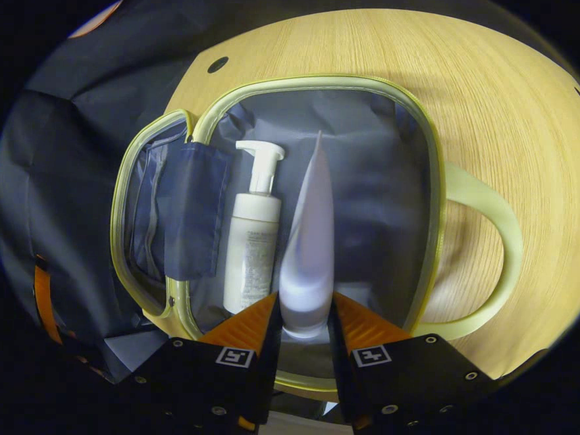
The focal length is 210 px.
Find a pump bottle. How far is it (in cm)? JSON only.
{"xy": [253, 237], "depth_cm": 18.2}
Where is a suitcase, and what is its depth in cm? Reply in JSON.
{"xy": [436, 158], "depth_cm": 10.9}
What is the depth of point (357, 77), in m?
0.135
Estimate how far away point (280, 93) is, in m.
0.177
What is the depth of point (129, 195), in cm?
28.0
